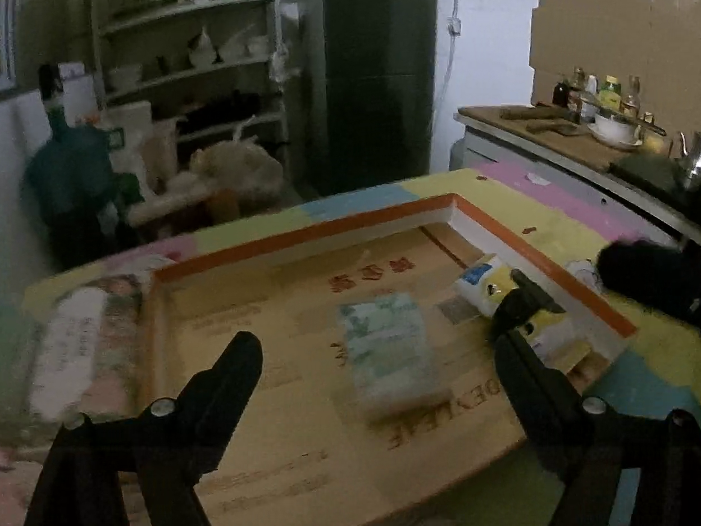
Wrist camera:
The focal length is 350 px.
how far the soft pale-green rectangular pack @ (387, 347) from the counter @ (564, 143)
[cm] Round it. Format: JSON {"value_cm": 91}
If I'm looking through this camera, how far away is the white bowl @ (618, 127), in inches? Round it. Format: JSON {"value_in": 32}
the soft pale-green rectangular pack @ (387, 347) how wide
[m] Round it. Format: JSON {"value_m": 0.05}
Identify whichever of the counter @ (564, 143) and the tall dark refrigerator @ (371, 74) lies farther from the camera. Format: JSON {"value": "tall dark refrigerator"}
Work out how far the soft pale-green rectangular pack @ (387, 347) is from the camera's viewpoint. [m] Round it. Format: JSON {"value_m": 0.19}
